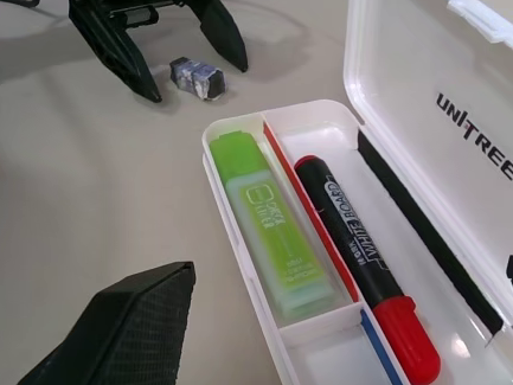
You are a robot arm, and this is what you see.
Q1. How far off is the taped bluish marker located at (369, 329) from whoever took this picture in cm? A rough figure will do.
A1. 19 cm

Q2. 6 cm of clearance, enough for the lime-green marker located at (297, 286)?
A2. yep

